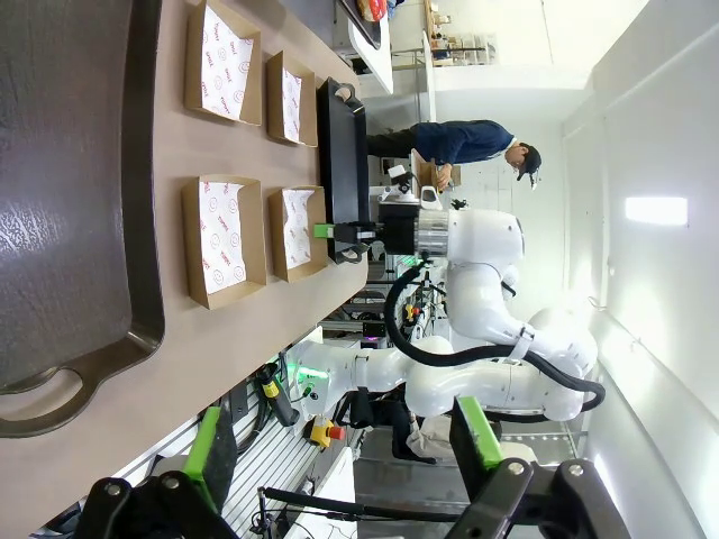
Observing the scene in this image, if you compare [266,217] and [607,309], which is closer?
[266,217]

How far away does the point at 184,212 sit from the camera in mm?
422

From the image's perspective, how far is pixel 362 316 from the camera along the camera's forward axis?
2696mm

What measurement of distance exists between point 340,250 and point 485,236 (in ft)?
1.187

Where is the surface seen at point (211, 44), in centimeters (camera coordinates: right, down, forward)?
(-17.6, -29.3, 43.2)

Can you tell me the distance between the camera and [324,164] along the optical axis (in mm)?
806

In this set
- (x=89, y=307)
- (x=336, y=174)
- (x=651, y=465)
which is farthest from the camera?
(x=651, y=465)

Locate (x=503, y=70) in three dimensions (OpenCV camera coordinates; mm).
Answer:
(1575, -2158, 3663)

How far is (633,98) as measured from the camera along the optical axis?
8.000 ft

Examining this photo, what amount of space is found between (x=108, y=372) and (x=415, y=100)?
4.149m

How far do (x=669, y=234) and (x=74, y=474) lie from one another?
10.089 feet

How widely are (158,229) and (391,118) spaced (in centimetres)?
397.4

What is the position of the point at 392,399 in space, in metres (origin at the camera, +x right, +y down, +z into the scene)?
(0.308, 0.933, 3.023)

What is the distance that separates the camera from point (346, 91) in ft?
2.857

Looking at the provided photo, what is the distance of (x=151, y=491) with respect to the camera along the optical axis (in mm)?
86

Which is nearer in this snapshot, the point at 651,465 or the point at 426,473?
the point at 651,465

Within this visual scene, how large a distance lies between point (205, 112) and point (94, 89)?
0.591ft

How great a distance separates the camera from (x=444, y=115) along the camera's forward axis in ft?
14.384

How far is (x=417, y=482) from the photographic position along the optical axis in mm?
3783

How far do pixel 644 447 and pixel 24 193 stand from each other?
11.218 feet

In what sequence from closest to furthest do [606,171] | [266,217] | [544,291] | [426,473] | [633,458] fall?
[266,217] < [633,458] < [606,171] < [426,473] < [544,291]

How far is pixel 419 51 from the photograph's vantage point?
146.45 inches

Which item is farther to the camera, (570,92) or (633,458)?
(570,92)
